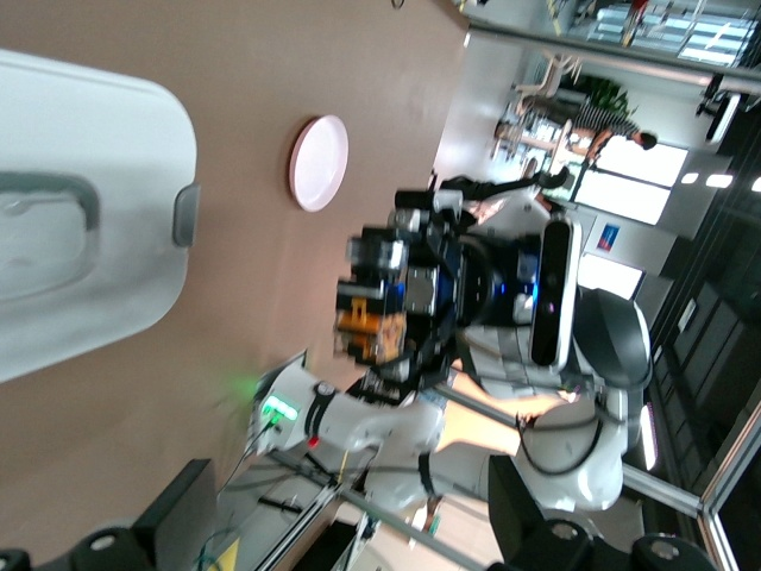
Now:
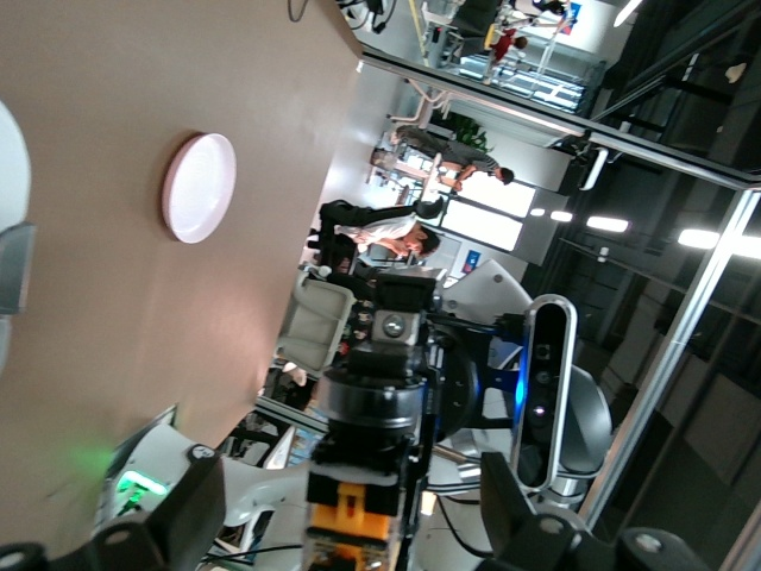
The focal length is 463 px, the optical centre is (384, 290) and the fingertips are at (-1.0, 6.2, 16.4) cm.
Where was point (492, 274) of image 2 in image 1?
[524, 204]
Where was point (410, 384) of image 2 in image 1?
[395, 241]
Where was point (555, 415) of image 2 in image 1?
[562, 310]
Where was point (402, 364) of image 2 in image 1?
[393, 231]
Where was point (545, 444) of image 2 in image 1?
[556, 335]
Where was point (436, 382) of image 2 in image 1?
[452, 274]
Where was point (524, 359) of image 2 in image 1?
[537, 266]
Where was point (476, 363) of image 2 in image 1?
[501, 272]
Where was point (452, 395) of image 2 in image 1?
[474, 292]
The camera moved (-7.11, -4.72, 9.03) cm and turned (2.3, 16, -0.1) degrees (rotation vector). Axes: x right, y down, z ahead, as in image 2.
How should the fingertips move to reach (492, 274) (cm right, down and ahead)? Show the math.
Match in image 1: (524, 204)
Lens distortion: small
Corrected for the turn = (524, 204) rotated by (-2.3, -16, 0.1) degrees = (390, 227)
Parallax in x = 390 - 492 = -102 px
Pixels from centre = 390 - 384 = 6 px
Depth = (focal length × move right - pixels from centre × move ahead) / parallax = (463 × (-7.11) - 6 × 9.03) / (-102) = (-3291.93 - 54.18) / (-102) = -3346.11 / (-102) = 32.8 cm
Right of the camera = (x - centre x) × depth / focal length = (492 - 384) × 32.8 / 463 = 7.7 cm
Down from the camera = (y - centre y) × depth / focal length = (274 - 290) × 32.8 / 463 = -1.1 cm
Offset = (right, down, depth) - fingertips = (7.7, -1.1, 32.8) - (-1.0, 6.2, 16.4) = (8.7, -7.3, 16.4) cm
Between the fingers? no
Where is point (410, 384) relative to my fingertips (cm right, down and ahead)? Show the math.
Match in image 1: (395, 241)
Lens distortion: small
Corrected for the turn = (395, 241) rotated by (-2.3, -16, 0.1) degrees = (263, 258)
Parallax in x = 263 - 410 = -147 px
Pixels from centre = 263 - 384 = -121 px
Depth = (focal length × move right - pixels from centre × move ahead) / parallax = (463 × (-7.11) - (-121) × 9.03) / (-147) = (-3291.93 - (-1092.63)) / (-147) = -2199.3 / (-147) = 15.0 cm
Right of the camera = (x - centre x) × depth / focal length = (410 - 384) × 15.0 / 463 = 0.8 cm
Down from the camera = (y - centre y) × depth / focal length = (384 - 290) × 15.0 / 463 = 3.0 cm
Offset = (right, down, depth) - fingertips = (0.8, 3.0, 15.0) - (-1.0, 6.2, 16.4) = (1.8, -3.2, -1.4) cm
Between the fingers? no
